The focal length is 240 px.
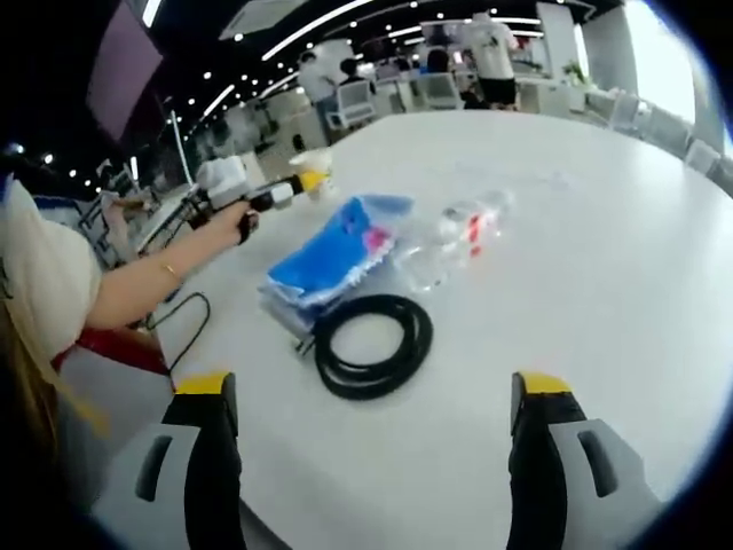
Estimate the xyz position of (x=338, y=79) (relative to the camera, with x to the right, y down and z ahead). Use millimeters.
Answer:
(-460, -2656, 2598)

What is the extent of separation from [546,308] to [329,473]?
23.5 centimetres

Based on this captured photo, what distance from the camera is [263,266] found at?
1.201ft

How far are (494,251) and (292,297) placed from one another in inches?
8.78

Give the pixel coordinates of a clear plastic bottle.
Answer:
(454, 235)

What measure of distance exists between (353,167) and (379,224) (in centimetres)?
30.7

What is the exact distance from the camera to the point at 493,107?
182.2 centimetres

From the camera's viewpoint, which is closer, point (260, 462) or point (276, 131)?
point (260, 462)

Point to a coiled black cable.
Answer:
[372, 344]

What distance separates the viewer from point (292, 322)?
0.246 m

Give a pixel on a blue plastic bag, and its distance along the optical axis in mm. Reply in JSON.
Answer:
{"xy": [332, 254], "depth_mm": 267}

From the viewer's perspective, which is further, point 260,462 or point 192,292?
point 192,292

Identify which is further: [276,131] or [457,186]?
[276,131]

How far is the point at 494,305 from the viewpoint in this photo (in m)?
0.204

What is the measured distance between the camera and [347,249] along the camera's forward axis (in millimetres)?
271

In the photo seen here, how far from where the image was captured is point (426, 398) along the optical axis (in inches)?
6.59

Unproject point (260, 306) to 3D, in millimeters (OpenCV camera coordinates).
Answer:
(-149, 48, 301)

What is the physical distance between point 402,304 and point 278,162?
466.5 cm

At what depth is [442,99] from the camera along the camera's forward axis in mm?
1921

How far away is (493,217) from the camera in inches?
9.17
